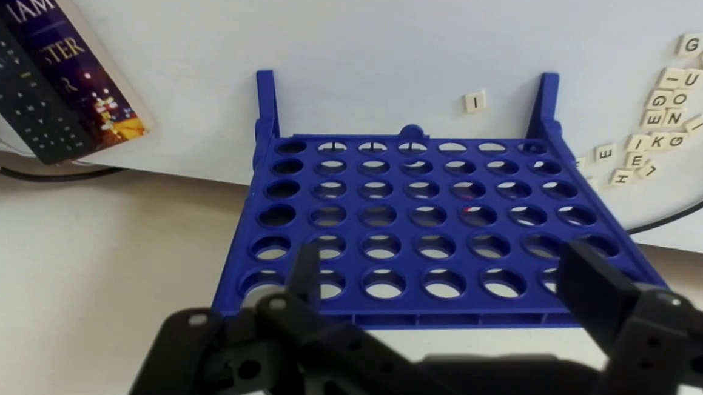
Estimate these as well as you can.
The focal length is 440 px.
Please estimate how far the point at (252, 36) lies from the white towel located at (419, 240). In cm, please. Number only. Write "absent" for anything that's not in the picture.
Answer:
absent
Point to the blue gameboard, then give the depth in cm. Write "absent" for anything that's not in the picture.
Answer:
(403, 224), 30.1 cm
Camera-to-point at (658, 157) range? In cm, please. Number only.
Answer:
46.8
